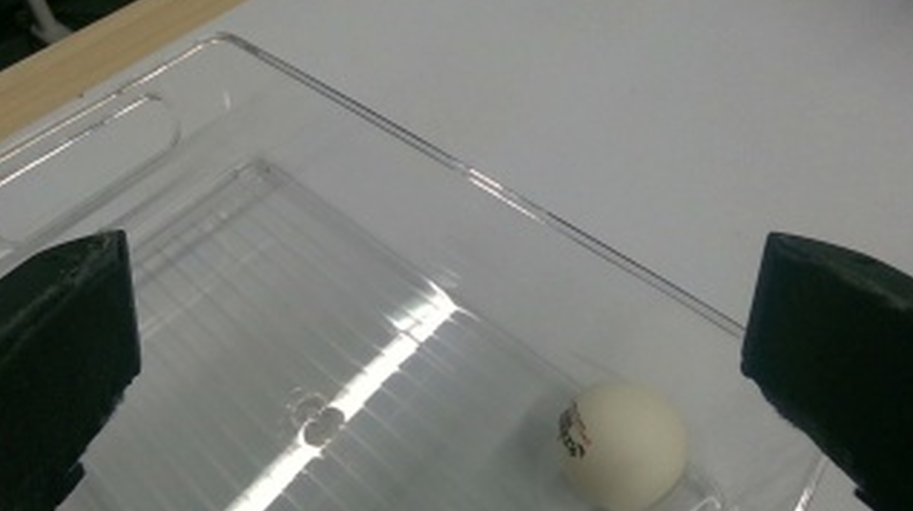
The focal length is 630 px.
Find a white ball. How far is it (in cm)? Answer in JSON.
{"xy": [624, 437], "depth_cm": 18.9}
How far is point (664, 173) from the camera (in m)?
0.313
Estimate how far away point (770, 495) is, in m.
0.217
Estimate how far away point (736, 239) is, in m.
0.285
